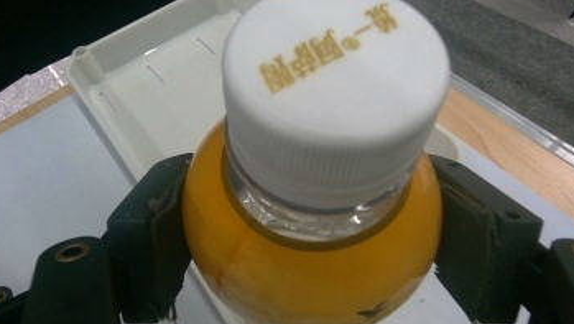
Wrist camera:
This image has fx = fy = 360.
1. Say how far the white cap at (334, 79) is from point (219, 181). Use a full sentence.
The real-world distance between the white cap at (334, 79) and point (219, 181) is approximately 3.6cm.
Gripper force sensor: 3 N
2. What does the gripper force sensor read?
The gripper force sensor reads 3 N.
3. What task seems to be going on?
The robot seems to be picking up or placing a bottle of orange liquid near a white tray.
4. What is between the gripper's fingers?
A bottle of orange liquid with a white cap is between the fingers.
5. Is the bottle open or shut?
The bottle is shut, with its cap on.
